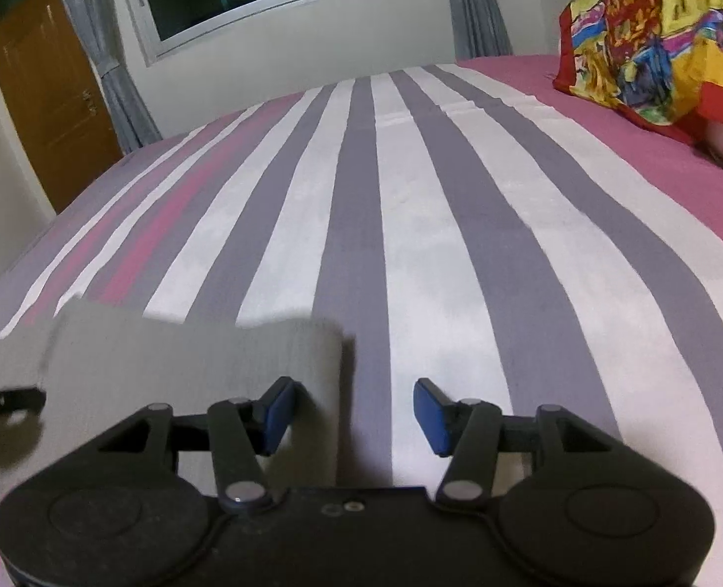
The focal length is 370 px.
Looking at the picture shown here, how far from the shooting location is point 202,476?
5.11 inches

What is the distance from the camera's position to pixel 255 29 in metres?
1.318

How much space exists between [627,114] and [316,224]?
1.513 ft

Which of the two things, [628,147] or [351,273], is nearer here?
[351,273]

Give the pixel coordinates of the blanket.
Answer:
(662, 47)

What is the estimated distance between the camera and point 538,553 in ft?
0.123

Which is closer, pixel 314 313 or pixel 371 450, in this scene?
pixel 371 450

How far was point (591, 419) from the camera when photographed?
0.128 m

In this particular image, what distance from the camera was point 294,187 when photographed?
0.369 m

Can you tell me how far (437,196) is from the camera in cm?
28.9

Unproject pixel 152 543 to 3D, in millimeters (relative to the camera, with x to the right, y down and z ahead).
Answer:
(-31, 36, 37)

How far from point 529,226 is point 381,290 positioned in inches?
4.57

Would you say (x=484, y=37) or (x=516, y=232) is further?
(x=484, y=37)

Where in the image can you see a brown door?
(49, 93)

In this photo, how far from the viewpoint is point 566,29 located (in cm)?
50.3

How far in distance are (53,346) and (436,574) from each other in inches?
13.87

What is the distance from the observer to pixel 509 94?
0.509 m

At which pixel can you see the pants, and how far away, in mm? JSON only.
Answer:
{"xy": [192, 359], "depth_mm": 191}

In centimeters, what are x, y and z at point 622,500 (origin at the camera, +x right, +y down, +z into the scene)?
(4.5, 3.6, 4.4)

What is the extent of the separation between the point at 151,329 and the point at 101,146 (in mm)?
1927
